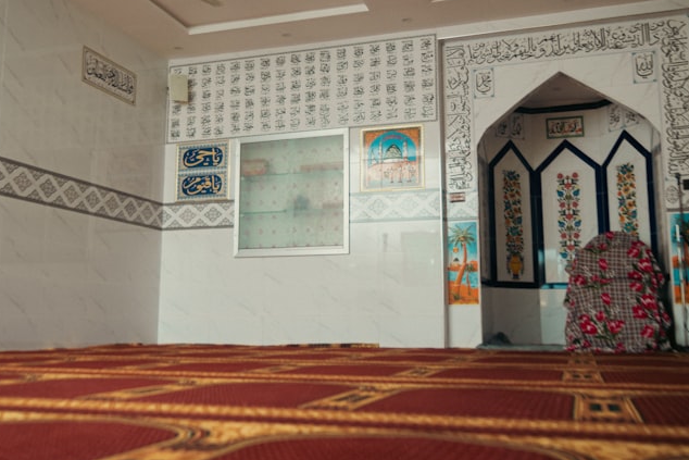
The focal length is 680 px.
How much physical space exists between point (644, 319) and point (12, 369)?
415 cm

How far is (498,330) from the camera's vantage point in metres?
6.19

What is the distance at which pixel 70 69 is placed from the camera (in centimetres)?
504

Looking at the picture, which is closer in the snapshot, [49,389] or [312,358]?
[49,389]

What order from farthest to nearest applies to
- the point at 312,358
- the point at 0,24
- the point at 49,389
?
the point at 0,24 → the point at 312,358 → the point at 49,389

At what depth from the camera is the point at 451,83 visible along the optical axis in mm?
5601

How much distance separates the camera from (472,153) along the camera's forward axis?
17.8ft

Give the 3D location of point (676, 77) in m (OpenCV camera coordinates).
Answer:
(2.50, -1.15, 5.10)

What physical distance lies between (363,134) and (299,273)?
129 centimetres

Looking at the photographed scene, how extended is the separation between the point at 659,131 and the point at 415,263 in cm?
210

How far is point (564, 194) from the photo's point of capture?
6.53m

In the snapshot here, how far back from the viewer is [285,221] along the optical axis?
5.83m

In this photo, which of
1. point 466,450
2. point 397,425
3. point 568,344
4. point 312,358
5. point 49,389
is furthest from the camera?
point 568,344

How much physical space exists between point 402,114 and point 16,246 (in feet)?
10.1

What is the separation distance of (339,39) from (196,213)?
1991 mm

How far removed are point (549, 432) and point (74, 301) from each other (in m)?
4.45

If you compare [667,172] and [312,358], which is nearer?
[312,358]

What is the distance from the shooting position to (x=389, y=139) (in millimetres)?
5611

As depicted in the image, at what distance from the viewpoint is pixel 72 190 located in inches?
197

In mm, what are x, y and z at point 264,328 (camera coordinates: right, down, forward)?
(-671, 825, 5697)

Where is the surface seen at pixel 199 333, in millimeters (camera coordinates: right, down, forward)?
(-1256, 890, 5875)

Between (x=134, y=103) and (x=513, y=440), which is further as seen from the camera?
(x=134, y=103)

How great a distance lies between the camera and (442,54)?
5.68m
